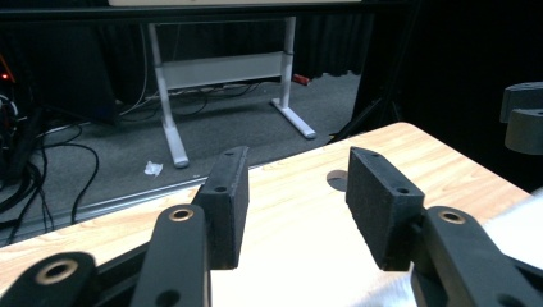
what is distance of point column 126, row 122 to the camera About 1.65 metres.
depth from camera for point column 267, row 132 Point column 267, row 132 sits about 1.64 metres away.
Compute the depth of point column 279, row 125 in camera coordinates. Maybe 1.71 metres.
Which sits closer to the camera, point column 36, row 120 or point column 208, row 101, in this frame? Looks like point column 36, row 120.
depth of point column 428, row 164 Depth: 0.48 metres.
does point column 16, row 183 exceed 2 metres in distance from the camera No
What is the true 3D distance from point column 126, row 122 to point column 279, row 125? Straight line: 0.92 metres.
